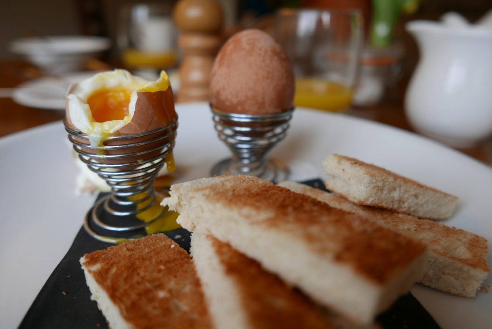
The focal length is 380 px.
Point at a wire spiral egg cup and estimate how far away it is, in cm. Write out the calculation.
Pixel: (123, 177)
Endpoints: (104, 241), (137, 133)
Apparent span = √((137 - 104)² + (241 - 133)²) = 113 px
Actual span ≈ 5.0 cm
Distance from the camera = focal length · actual span / apparent span = 380 · 5.0 / 113 = 16.8 cm
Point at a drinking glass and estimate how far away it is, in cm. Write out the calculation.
Pixel: (322, 54)
Endpoints: (312, 10), (334, 111)
Apparent span = √((334 - 312)² + (111 - 10)²) = 103 px
Actual span ≈ 8.9 cm
Distance from the camera = focal length · actual span / apparent span = 380 · 8.9 / 103 = 32.8 cm
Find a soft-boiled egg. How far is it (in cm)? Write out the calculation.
Pixel: (118, 117)
Endpoints: (76, 158), (165, 73)
Apparent span = √((165 - 76)² + (158 - 73)²) = 123 px
Actual span ≈ 5.3 cm
Distance from the camera = focal length · actual span / apparent span = 380 · 5.3 / 123 = 16.4 cm
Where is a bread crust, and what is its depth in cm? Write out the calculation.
Pixel: (303, 242)
Endpoints: (171, 187), (409, 285)
Apparent span = √((409 - 171)² + (285 - 187)²) = 257 px
Actual span ≈ 7.9 cm
Distance from the camera = focal length · actual span / apparent span = 380 · 7.9 / 257 = 11.7 cm
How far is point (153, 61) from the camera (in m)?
0.43
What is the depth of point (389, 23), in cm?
35.4
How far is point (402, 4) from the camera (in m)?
0.35
